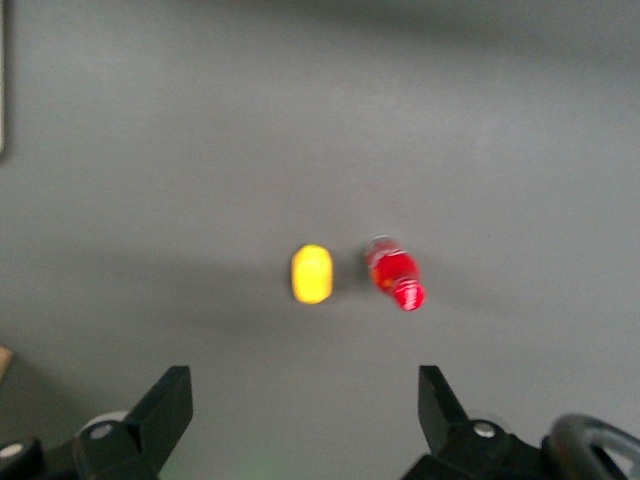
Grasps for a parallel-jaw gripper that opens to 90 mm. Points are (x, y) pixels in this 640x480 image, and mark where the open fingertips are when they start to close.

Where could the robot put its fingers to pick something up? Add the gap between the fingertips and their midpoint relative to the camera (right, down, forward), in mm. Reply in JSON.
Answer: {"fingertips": [[378, 296], [421, 264]], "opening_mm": 53, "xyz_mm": [75, 40, 384]}

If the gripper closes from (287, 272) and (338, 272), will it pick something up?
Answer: Yes

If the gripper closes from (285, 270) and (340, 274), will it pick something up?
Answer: Yes

